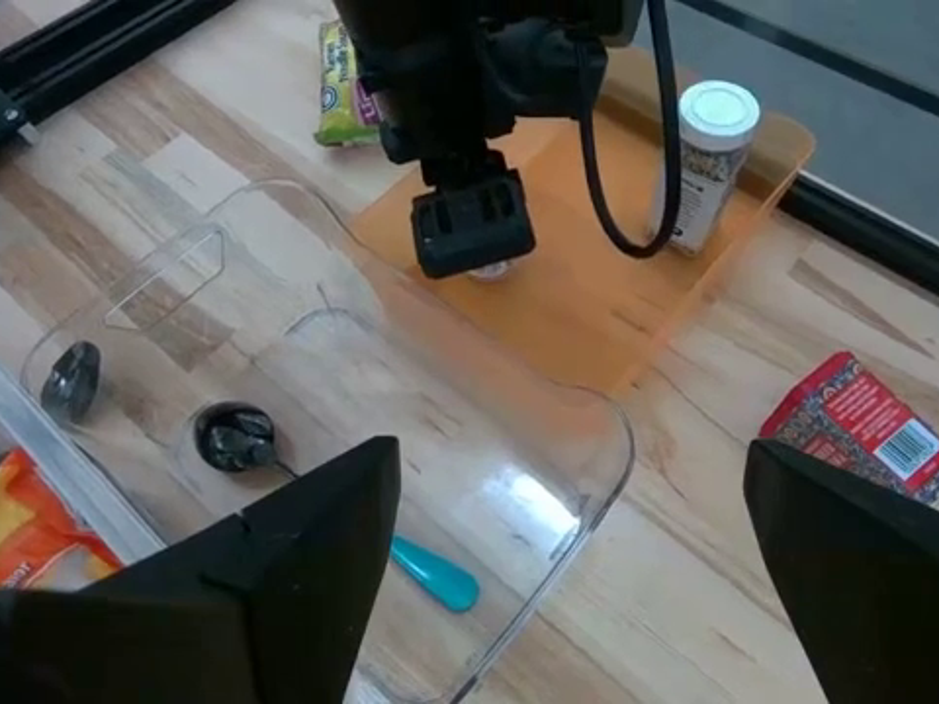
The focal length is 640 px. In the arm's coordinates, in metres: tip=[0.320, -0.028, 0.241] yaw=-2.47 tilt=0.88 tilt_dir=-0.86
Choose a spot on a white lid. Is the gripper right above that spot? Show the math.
White lid: pixel (720, 110)
Spot straight below the gripper: (558, 634)
Gap right in the image ≈ 0.098 m
Gap up in the image ≈ 0.261 m
Image right, in the arm's axes = (cos(yaw), sin(yaw)) = (cos(-2.47), sin(-2.47)) = (-0.783, -0.622)
Image up, in the arm's axes = (-sin(yaw), cos(yaw)) = (0.622, -0.783)
Move = gap right × image right + gap up × image up = 0.098 × (-0.783, -0.622) + 0.261 × (0.622, -0.783) = (0.086, -0.265) m
New position = tip + move = (0.320, -0.028) + (0.086, -0.265) = (0.406, -0.293) m
Length of the move = √(0.086² + (-0.265)²) = 0.279 m
Lined up (within 0.02 m)? 0.279 ≥ 0.02, so no
